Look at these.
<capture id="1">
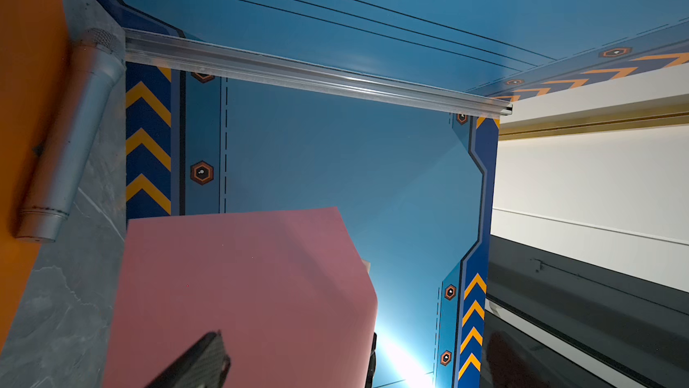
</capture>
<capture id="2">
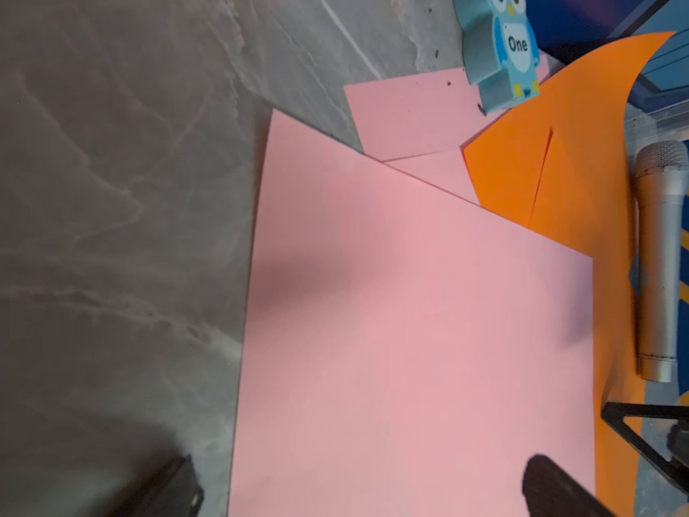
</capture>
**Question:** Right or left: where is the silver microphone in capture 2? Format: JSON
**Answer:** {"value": "right"}

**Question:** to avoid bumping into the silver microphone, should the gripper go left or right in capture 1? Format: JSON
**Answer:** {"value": "right"}

